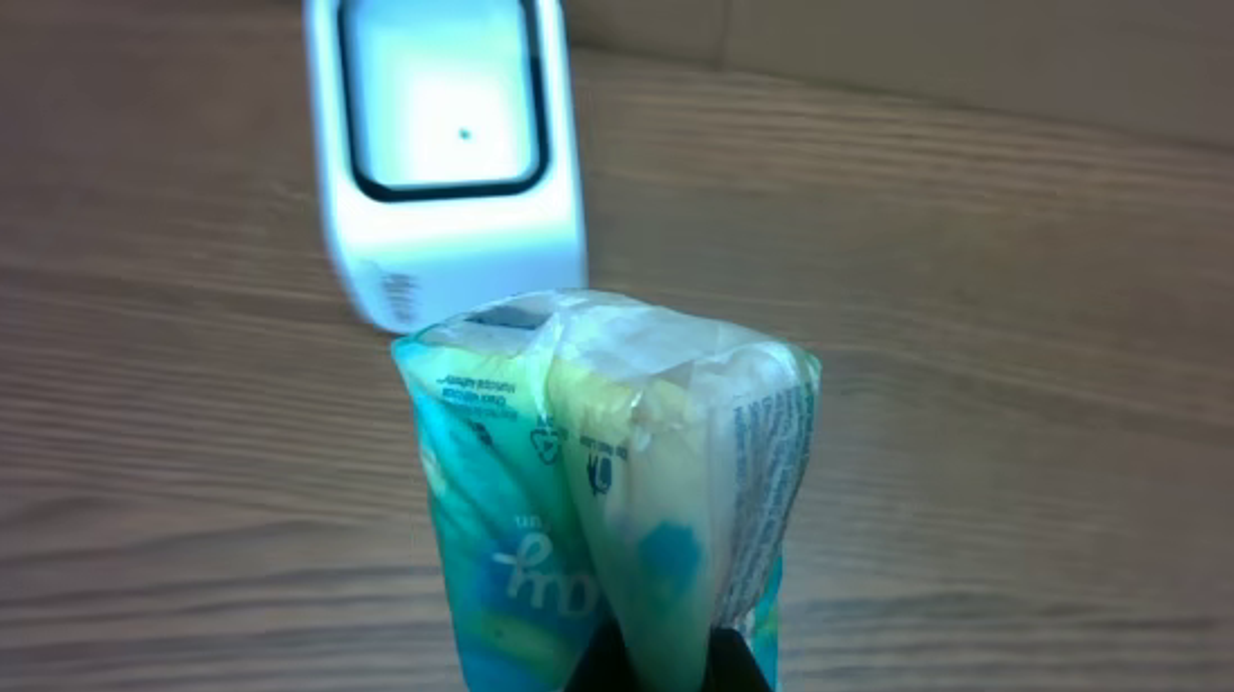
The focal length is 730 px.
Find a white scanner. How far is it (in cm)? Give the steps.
Location: (450, 187)
Edge pixels: (317, 169), (577, 147)
Size in the image = √((577 - 317)² + (169 - 147)²) = 261 px
Real size ≈ 9.1 cm
Distance = focal length × real size / size in the image = 730 × 9.1 / 261 = 25.5 cm
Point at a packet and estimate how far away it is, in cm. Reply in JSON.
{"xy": [639, 423], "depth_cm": 7.7}
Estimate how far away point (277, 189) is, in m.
0.323
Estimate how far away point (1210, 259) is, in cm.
36.2
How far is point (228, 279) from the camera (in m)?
0.306
